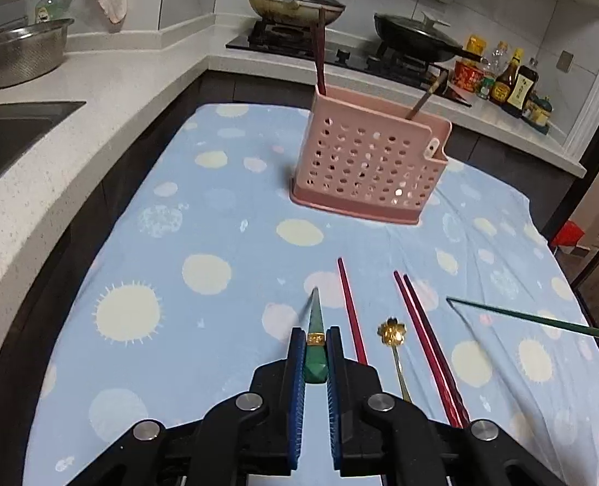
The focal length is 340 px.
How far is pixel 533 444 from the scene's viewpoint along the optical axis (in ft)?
0.755

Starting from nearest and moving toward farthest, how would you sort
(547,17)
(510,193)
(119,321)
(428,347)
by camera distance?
1. (119,321)
2. (428,347)
3. (510,193)
4. (547,17)

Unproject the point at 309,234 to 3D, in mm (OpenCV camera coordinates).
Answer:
(12, -10, 391)

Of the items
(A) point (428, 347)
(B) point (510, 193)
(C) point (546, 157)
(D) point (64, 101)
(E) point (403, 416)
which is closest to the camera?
(E) point (403, 416)

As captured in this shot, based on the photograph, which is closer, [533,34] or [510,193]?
[510,193]

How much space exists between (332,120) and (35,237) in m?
0.326

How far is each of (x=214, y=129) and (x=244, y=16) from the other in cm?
94.1

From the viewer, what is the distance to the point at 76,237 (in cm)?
31.4

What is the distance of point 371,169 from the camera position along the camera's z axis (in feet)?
1.284

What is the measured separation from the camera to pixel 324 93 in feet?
1.219

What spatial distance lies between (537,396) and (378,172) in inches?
12.94

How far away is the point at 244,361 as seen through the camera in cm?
26.1

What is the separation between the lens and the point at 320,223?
41.0 cm

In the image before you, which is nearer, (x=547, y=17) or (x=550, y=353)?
(x=550, y=353)

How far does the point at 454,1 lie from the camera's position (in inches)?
40.27

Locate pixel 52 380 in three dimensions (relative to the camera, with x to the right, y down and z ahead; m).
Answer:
(-0.204, 0.110, 0.203)

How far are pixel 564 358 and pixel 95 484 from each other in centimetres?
49.1

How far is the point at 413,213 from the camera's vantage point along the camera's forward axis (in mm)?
448

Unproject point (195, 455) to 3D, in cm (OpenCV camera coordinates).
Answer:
(-2.1, 4.1, 5.4)

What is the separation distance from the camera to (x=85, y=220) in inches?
13.36

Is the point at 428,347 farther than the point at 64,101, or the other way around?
the point at 64,101

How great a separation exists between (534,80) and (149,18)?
52.02 inches

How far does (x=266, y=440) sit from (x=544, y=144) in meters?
1.248
